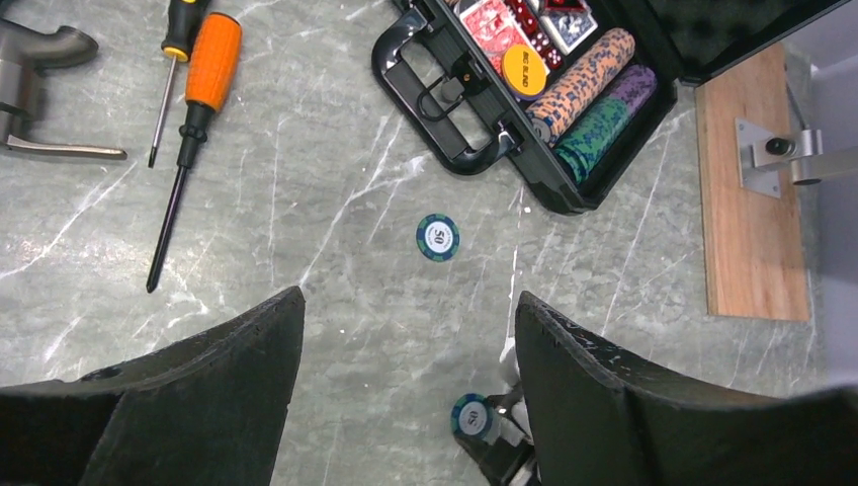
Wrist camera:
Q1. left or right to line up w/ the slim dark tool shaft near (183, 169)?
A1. left

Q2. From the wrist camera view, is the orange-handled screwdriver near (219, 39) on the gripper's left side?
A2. yes

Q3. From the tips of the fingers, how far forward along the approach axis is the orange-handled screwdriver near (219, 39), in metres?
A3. 0.201 m

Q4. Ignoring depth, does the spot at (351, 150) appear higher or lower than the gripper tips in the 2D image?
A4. higher

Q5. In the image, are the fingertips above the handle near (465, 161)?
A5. no

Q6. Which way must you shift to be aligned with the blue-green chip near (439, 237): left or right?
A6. right

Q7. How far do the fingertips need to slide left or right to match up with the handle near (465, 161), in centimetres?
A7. right 3.6 cm

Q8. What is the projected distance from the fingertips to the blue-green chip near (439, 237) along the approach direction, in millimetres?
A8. 156 mm

